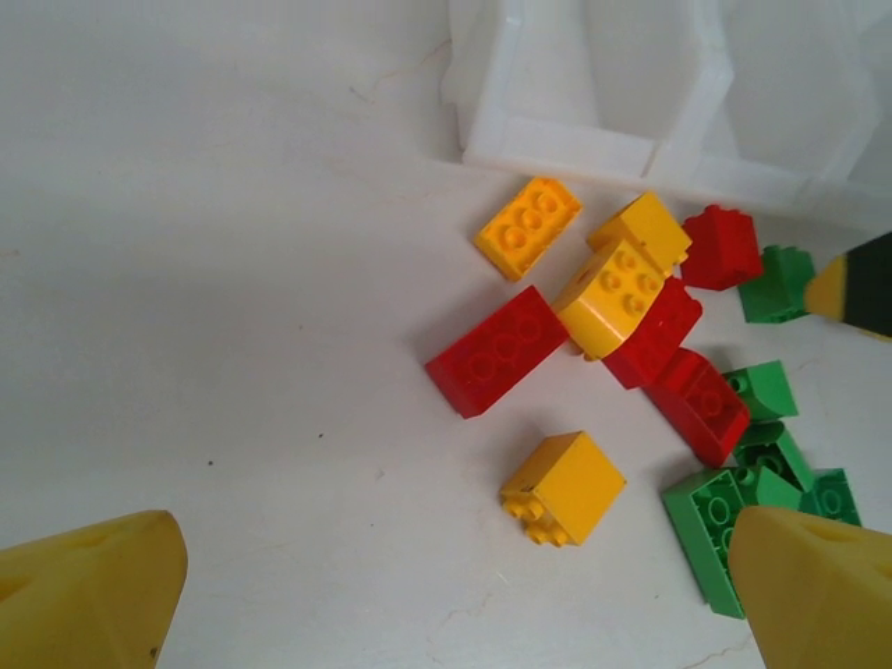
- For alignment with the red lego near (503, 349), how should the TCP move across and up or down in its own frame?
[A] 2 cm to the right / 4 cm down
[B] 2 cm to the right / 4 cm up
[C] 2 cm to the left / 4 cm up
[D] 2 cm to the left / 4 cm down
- A
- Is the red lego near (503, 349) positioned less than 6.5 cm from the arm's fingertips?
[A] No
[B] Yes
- A
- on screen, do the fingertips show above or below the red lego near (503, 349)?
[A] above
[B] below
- B
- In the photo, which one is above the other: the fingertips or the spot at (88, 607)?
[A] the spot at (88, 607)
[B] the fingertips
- B
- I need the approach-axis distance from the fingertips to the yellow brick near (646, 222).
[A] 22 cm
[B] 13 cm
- A
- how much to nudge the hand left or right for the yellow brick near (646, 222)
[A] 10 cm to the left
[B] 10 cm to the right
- B
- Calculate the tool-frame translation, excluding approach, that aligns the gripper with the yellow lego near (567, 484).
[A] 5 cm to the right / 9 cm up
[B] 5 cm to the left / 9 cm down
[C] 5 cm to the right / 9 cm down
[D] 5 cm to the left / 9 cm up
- C
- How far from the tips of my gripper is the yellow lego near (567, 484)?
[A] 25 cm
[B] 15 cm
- B
